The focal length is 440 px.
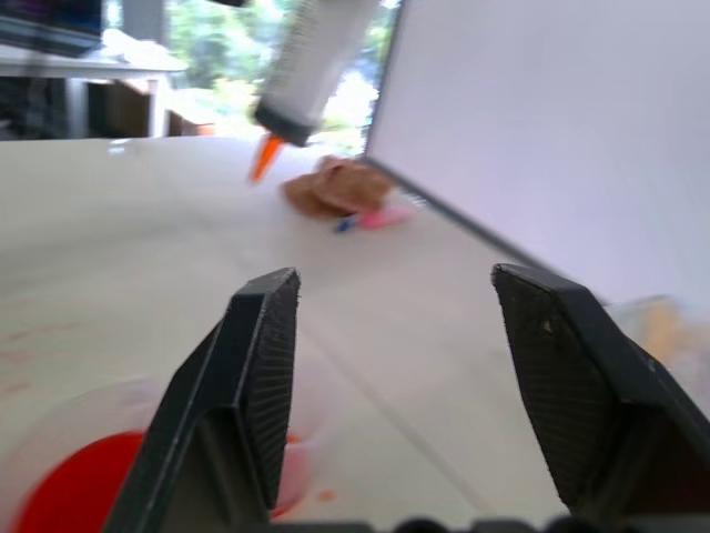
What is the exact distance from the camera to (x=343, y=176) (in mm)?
643

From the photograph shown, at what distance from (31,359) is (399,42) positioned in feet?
2.637

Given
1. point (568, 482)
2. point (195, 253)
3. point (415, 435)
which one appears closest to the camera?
point (568, 482)

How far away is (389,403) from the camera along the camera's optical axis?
381 mm

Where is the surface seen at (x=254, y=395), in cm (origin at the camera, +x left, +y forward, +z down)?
(1.4, 6.6, 2.0)

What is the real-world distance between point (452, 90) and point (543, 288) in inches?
31.42

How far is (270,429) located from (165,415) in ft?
0.060

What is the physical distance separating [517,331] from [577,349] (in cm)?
2.2

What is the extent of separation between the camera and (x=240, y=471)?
6.5 centimetres

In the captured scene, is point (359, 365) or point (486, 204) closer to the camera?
point (359, 365)

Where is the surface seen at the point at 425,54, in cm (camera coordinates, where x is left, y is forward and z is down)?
(-14.3, 82.0, -39.6)

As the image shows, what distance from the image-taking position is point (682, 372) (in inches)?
14.11

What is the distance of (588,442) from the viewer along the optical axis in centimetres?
6.6

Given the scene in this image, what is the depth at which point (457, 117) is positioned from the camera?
0.794 m

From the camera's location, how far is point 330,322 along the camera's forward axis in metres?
0.457

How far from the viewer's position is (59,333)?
1.186 ft

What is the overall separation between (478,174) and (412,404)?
20.52 inches

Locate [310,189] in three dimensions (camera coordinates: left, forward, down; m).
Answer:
(0.056, 0.625, -0.108)

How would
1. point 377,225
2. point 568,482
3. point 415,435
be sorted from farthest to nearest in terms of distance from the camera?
1. point 377,225
2. point 415,435
3. point 568,482

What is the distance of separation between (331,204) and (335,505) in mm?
432

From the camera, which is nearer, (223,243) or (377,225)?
(223,243)

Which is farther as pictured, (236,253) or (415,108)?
(415,108)

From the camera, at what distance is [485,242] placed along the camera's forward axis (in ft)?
2.437
